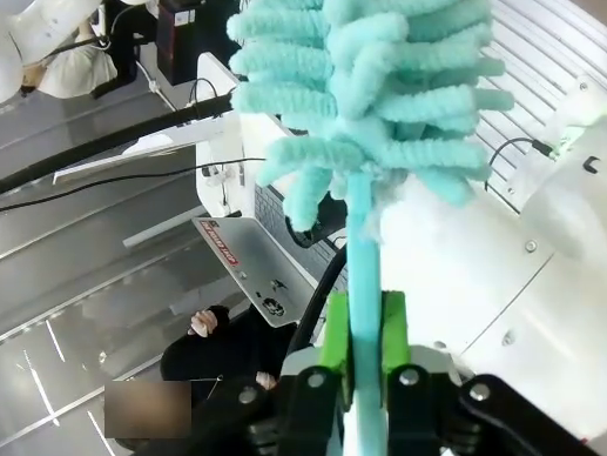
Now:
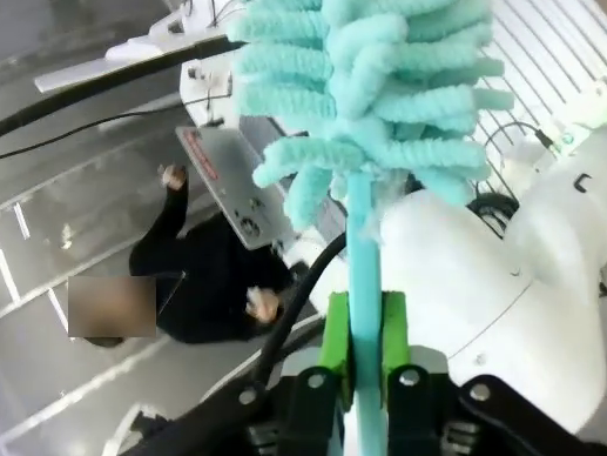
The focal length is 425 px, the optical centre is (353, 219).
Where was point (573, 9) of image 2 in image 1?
[541, 18]
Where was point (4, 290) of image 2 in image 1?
[40, 406]
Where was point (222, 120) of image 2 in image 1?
[239, 212]
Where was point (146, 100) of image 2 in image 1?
[168, 217]
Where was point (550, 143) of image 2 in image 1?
[548, 151]
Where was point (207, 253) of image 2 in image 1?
[240, 353]
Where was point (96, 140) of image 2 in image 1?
[123, 257]
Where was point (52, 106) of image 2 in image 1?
[61, 162]
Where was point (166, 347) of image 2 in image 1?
out of view
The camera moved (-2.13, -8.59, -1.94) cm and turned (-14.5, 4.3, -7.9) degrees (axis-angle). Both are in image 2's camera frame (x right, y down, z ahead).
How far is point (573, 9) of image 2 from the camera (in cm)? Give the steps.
Same point in image 1: (541, 18)
Lens distortion: too large to triangulate
Estimated depth: about 46.2 cm
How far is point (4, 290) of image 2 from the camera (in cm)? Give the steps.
Same point in image 1: (40, 406)
Lens distortion: too large to triangulate
Estimated depth: about 190.7 cm
